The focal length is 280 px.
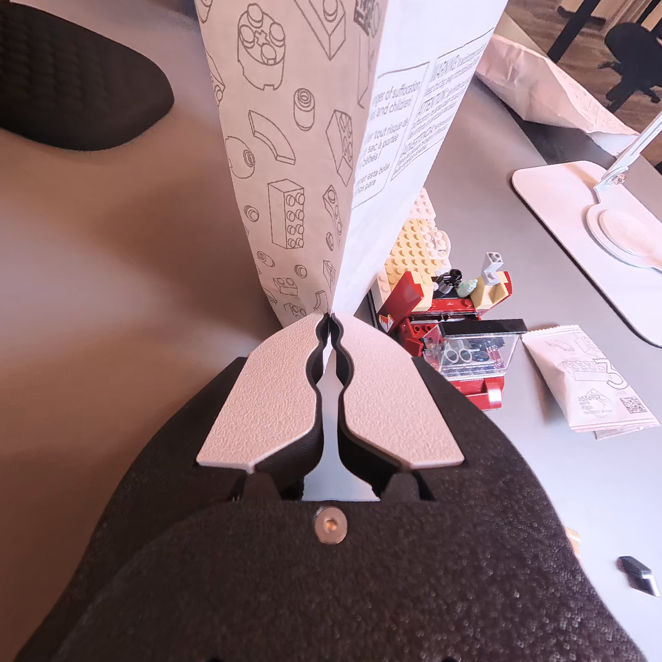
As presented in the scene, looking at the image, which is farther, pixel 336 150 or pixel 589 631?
pixel 336 150

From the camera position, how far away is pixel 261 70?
3.28 inches

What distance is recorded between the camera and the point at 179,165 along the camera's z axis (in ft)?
0.739

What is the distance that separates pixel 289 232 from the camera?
0.118 m

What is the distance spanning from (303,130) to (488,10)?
0.062 m

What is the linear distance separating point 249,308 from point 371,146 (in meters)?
0.129

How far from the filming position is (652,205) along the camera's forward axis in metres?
0.344

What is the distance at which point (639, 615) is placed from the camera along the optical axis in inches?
5.96

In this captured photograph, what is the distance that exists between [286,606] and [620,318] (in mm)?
341

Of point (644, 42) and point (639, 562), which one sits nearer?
point (639, 562)

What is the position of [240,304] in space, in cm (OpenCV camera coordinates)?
(-6.0, -1.8, 18.5)

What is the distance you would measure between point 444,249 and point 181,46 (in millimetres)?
355

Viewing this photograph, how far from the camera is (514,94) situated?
1.189 feet

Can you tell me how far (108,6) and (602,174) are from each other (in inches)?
23.63

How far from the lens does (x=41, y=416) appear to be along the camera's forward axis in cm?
13.8

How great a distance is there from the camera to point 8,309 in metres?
0.156

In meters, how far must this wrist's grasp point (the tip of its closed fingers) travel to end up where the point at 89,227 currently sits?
0.179

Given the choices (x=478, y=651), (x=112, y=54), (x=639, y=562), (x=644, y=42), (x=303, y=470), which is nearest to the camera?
(x=478, y=651)

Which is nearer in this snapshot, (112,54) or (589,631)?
(589,631)

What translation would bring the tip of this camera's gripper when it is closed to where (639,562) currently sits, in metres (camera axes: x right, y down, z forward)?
(0.176, 0.140, 0.014)

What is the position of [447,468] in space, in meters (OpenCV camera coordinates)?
(0.026, 0.031, 0.063)

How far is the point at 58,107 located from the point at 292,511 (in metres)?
0.312

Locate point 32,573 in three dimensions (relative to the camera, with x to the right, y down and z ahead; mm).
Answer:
(-124, 101, 115)

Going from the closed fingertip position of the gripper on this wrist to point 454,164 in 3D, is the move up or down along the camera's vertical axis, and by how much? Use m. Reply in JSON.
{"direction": "up", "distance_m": 0.173}

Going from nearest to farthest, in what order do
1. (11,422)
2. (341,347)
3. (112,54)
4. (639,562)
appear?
(341,347)
(11,422)
(639,562)
(112,54)

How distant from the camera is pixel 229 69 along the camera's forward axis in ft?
0.289

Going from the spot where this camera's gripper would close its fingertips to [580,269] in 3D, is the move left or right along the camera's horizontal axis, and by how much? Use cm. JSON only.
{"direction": "right", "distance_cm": 24.0}
